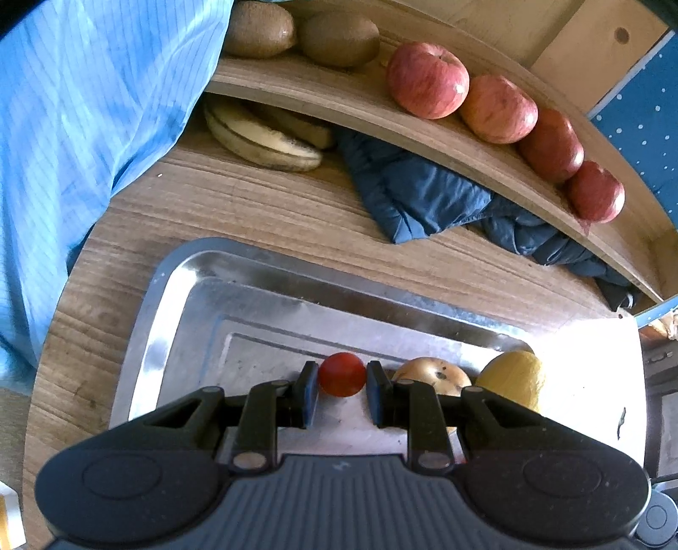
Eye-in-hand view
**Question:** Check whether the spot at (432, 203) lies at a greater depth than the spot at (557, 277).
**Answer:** no

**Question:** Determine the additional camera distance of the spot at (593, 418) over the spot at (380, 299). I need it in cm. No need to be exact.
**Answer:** 5 cm

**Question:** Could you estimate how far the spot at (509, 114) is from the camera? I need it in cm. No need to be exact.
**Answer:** 19 cm

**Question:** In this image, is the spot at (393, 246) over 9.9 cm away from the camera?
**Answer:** yes

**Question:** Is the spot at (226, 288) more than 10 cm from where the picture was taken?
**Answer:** yes

